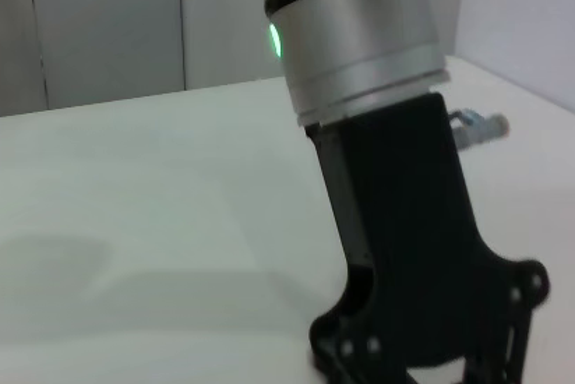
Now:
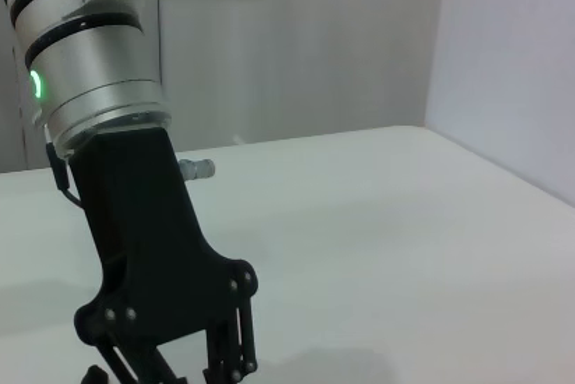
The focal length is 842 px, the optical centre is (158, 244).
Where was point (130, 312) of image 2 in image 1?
moved
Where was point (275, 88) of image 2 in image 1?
hidden
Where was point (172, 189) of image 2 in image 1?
moved
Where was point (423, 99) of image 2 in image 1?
[454, 28]
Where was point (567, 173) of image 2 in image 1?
out of view
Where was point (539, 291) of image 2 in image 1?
out of view
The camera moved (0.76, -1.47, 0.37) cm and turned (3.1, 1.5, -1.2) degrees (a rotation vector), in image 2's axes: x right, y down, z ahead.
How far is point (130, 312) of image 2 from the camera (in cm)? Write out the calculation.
Match in image 1: it moved, so can't triangulate
Depth ≈ 33.4 cm
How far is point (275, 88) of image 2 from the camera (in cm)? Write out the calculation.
Match in image 1: hidden, so can't triangulate
Depth ≈ 141.6 cm
